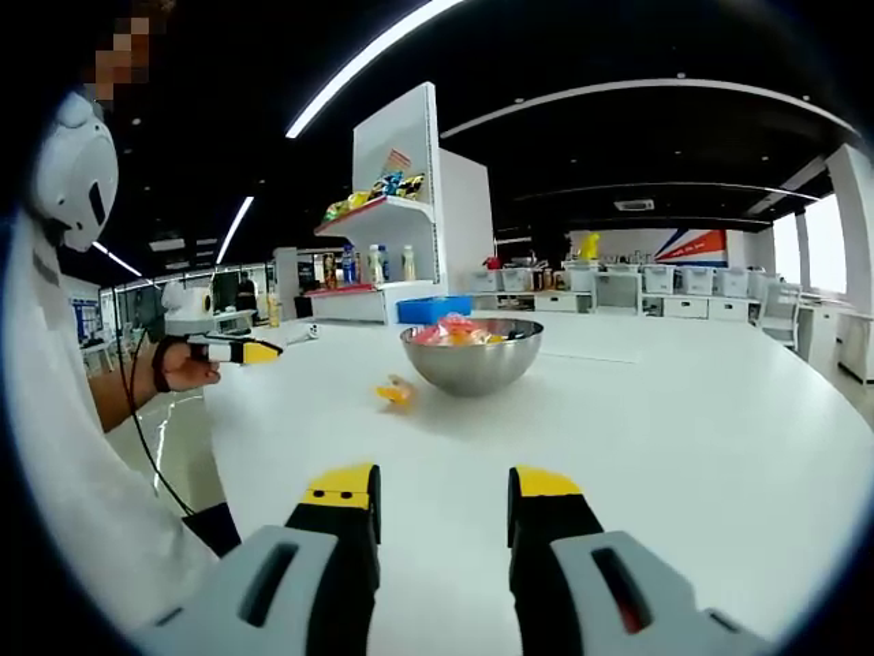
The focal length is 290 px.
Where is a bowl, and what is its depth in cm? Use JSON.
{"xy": [478, 369], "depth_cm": 32.3}
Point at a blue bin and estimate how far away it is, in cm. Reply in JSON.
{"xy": [417, 310], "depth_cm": 109.5}
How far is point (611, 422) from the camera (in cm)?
27.2
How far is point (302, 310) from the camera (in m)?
7.025
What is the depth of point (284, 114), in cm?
193.4
